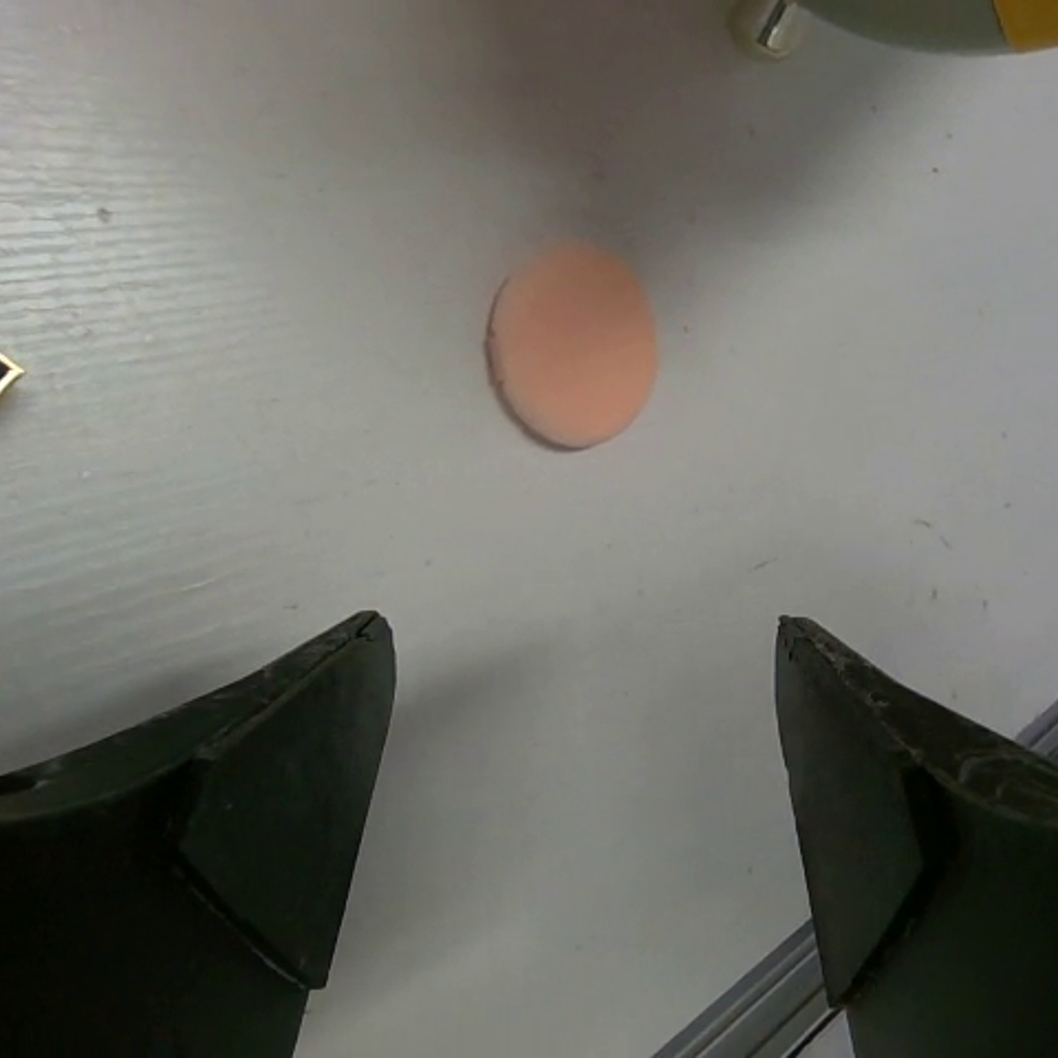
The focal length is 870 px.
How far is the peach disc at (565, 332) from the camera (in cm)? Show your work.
True span ≈ 5.8 cm
Edges: (529, 260), (616, 434)
Span in pixels = √((616 − 529)² + (434 − 260)²) = 195 px
Depth = focal length × true span ÷ span in pixels = 870 × 5.8 ÷ 195 = 25.9 cm
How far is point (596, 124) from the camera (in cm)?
26.7
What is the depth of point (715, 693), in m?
0.316
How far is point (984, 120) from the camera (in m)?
0.420
